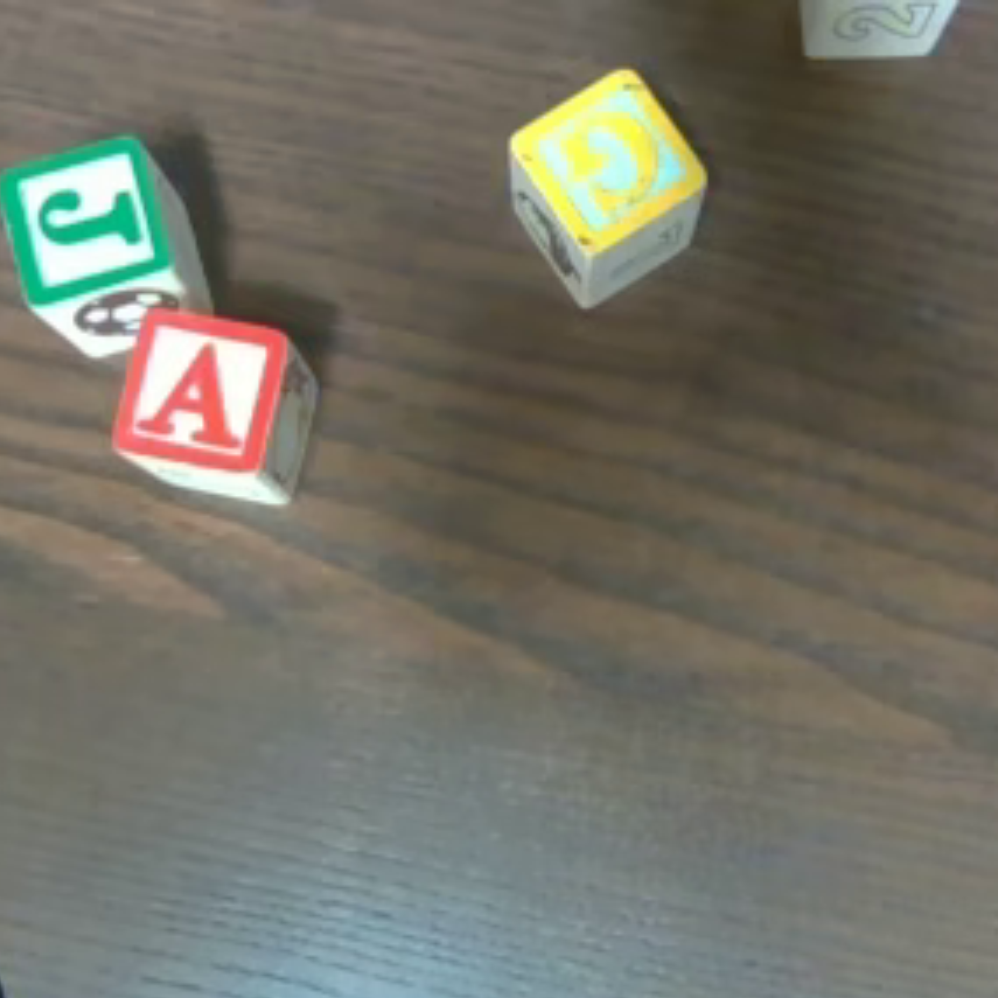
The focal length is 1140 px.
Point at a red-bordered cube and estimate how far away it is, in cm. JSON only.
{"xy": [222, 390], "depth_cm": 22.3}
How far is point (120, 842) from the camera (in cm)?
24.5
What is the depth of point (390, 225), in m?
0.257
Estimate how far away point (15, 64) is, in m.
0.261
